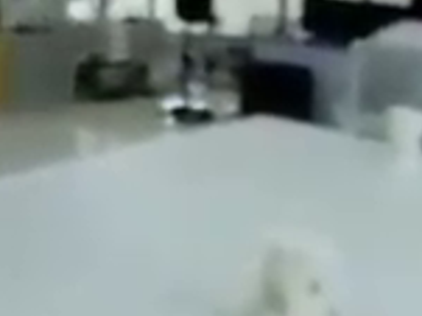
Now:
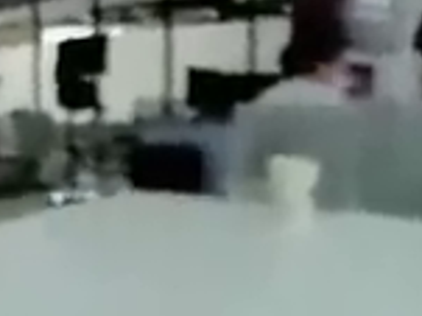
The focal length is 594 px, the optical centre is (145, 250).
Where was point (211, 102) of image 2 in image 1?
[325, 27]
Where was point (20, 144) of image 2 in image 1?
[131, 49]
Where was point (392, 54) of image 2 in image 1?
out of view
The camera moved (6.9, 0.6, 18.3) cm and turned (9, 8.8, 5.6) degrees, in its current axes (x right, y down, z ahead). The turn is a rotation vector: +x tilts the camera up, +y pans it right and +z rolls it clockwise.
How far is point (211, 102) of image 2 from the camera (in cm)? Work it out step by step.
Same point in image 1: (325, 27)
Lens distortion: too large to triangulate
Estimated depth: about 511.4 cm
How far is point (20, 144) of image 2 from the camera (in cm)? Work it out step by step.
Same point in image 1: (131, 49)
Lens distortion: too large to triangulate
Estimated depth: about 585.4 cm
